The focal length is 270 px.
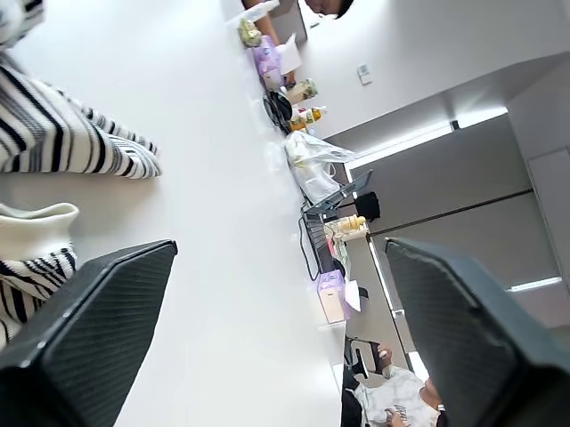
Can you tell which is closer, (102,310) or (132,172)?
(102,310)

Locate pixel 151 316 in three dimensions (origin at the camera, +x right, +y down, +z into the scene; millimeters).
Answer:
(-41, 27, 85)

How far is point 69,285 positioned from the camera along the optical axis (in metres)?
0.063

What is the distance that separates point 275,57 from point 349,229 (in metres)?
0.749

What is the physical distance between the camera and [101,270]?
6.6 centimetres

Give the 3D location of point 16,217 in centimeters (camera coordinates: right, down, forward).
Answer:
(-11.4, -0.6, 11.5)

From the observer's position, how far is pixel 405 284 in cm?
8.6

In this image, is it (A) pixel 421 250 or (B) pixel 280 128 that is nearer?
(A) pixel 421 250

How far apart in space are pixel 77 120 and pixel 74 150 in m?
0.016

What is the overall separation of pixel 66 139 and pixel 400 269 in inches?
6.52

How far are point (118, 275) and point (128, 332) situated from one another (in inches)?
0.63

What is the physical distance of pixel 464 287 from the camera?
6.0cm

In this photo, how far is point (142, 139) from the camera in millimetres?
231

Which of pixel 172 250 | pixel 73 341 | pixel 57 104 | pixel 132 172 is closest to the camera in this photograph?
pixel 73 341

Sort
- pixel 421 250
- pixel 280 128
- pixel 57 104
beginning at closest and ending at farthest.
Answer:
pixel 421 250, pixel 57 104, pixel 280 128

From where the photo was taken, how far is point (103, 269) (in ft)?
0.218

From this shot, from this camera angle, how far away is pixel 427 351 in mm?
74

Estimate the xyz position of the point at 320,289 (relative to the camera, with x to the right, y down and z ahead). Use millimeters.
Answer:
(99, 158, 718)

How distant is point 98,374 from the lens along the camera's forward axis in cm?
6.1

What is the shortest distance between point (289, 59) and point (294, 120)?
20.6 centimetres

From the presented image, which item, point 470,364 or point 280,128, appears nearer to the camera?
point 470,364

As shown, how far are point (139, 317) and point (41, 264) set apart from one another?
0.073 m

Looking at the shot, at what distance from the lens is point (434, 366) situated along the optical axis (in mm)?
71
